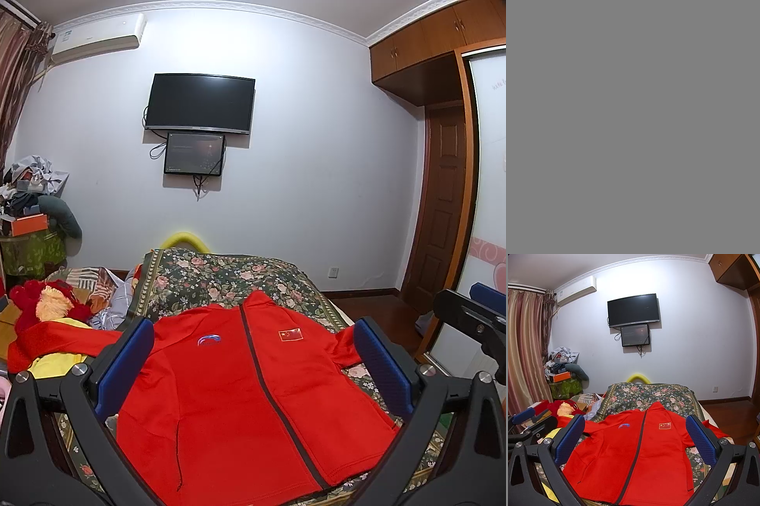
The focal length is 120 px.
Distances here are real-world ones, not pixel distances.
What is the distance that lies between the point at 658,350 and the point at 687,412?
1111 mm

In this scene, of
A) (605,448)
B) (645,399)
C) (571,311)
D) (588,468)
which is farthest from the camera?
(571,311)

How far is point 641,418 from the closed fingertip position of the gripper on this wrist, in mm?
538

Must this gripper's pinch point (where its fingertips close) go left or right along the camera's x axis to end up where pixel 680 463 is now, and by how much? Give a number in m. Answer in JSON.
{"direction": "right", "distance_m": 0.156}

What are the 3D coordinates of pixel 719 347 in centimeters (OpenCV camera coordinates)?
(128.2, -50.2, 140.2)

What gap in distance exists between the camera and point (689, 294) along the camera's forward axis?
4.191 ft

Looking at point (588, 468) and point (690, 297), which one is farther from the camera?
point (690, 297)

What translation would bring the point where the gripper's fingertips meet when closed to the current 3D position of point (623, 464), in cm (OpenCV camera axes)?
(-3.9, 25.2, 20.5)

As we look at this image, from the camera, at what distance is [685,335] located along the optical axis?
4.862ft

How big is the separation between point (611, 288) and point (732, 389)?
258.9 cm

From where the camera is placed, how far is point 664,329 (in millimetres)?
1522

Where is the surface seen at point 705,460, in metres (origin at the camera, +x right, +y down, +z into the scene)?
(0.054, 0.061, 0.063)

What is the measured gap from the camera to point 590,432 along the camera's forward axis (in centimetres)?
56.0

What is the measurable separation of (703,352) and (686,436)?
143.9cm

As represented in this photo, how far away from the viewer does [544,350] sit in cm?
172.2

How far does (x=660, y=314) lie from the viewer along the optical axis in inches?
57.73

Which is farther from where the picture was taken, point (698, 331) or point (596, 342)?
point (596, 342)

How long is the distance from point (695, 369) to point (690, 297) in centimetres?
109.9

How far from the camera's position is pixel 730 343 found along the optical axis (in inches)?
52.48

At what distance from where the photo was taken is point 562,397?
1626 millimetres

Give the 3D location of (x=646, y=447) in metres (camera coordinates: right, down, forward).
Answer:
(0.051, 0.276, 0.432)

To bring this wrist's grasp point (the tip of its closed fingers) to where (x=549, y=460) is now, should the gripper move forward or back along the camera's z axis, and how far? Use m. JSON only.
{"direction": "back", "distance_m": 0.084}

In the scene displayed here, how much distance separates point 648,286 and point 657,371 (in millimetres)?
1305

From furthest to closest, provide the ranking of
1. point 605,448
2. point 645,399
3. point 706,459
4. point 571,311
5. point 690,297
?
point 571,311 → point 690,297 → point 645,399 → point 605,448 → point 706,459

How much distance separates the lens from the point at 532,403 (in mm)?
1340

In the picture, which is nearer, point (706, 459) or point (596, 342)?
point (706, 459)

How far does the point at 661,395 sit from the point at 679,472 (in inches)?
26.09
